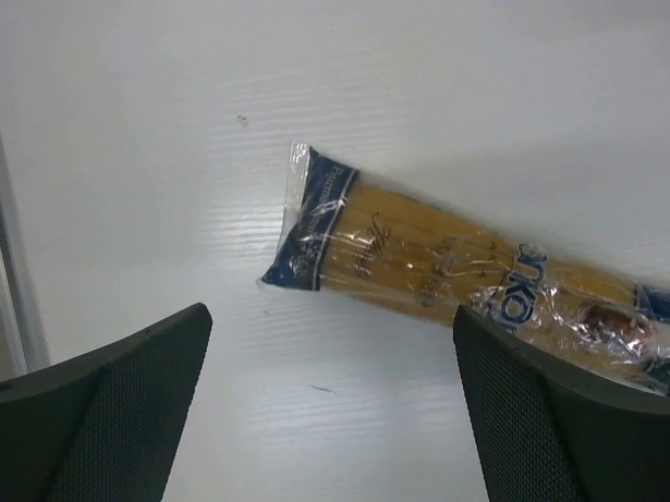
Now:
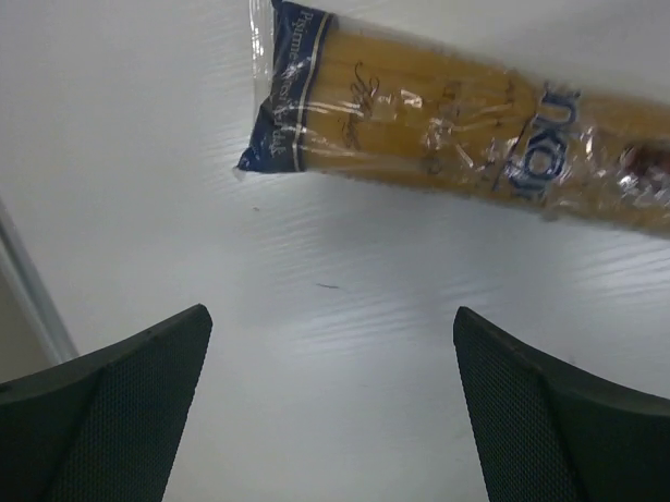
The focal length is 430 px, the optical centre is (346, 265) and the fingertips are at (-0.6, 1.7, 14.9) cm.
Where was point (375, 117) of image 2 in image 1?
[384, 256]
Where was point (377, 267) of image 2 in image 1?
[366, 376]
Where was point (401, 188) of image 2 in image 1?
[398, 314]
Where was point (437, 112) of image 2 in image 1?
[435, 259]
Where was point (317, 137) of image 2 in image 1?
[334, 266]
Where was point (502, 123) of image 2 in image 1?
[485, 273]
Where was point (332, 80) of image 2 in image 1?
[353, 222]
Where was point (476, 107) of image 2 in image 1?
[466, 259]
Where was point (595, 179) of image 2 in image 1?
[557, 326]
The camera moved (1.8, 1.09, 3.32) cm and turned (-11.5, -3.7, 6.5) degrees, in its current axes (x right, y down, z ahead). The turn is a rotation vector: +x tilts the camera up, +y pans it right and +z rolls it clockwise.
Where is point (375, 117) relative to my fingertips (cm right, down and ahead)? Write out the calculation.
Same point in image 1: (384, 256)
Lens distortion: small
With the camera's turn undone = (384, 256) rotated by (11.5, 3.7, -6.5) degrees = (407, 162)
Disparity in y = 162 - 117 = 45 px
Pixels from centre = 162 - 265 = -103 px
Depth = (focal length * move down - pixels from centre * move ahead) / disparity = (430 * 1.09 - (-103) * 3.32) / 45 = (468.7 - (-341.96)) / 45 = 810.66 / 45 = 18.0 cm
Right of the camera = (x - centre x) * depth / focal length = (375 - 346) * 18.0 / 430 = 1.2 cm
Down from the camera = (y - centre y) * depth / focal length = (117 - 265) * 18.0 / 430 = -6.2 cm
From the fingertips = (right, down, depth) - fingertips = (1.2, -6.2, 18.0) - (-0.6, 1.7, 14.9) = (1.8, -7.9, 3.1) cm
Would the fingertips close on that exact spot? no
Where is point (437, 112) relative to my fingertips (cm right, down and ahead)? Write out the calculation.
Same point in image 1: (435, 259)
Lens distortion: small
With the camera's turn undone = (435, 259) rotated by (11.5, 3.7, -6.5) degrees = (461, 158)
Disparity in y = 158 - 112 = 46 px
Pixels from centre = 158 - 265 = -107 px
Depth = (focal length * move down - pixels from centre * move ahead) / disparity = (430 * 1.09 - (-107) * 3.32) / 46 = (468.7 - (-355.24)) / 46 = 823.94 / 46 = 17.9 cm
Right of the camera = (x - centre x) * depth / focal length = (437 - 346) * 17.9 / 430 = 3.8 cm
Down from the camera = (y - centre y) * depth / focal length = (112 - 265) * 17.9 / 430 = -6.4 cm
From the fingertips = (right, down, depth) - fingertips = (3.8, -6.4, 17.9) - (-0.6, 1.7, 14.9) = (4.4, -8.1, 3.0) cm
Would the fingertips close on that exact spot? no
